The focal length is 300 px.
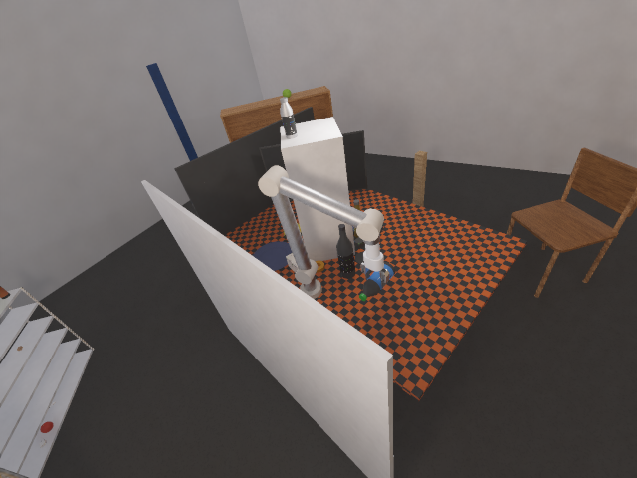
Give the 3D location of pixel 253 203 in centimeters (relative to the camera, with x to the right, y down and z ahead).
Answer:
(-43.7, -23.7, 201.8)

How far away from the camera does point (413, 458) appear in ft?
5.001

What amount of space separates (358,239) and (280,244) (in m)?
0.461

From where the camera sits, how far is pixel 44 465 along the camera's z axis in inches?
69.86

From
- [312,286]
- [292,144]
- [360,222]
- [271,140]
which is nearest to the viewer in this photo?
[360,222]

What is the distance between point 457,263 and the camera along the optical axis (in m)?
1.455

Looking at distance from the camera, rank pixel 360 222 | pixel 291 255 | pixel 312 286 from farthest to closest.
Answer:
pixel 291 255 > pixel 312 286 > pixel 360 222

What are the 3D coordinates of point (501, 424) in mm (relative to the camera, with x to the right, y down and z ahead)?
(957, 972, 1576)

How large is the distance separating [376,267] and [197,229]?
712 mm

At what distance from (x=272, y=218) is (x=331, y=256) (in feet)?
1.975

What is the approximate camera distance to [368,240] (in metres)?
1.059

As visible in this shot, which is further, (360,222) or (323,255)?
(323,255)

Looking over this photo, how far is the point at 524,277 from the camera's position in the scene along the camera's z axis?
2262 mm

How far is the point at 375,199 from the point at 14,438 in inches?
102.53

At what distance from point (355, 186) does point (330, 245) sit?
56.6cm

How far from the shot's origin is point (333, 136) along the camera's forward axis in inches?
48.20

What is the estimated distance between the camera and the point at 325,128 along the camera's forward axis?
1309 millimetres

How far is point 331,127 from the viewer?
1.307 metres

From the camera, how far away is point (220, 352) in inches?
85.87

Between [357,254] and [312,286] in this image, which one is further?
[357,254]

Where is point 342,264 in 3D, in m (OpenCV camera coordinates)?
(0.116, 0.121, 1.436)

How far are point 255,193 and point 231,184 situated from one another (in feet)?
0.630

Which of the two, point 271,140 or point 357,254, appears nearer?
point 357,254
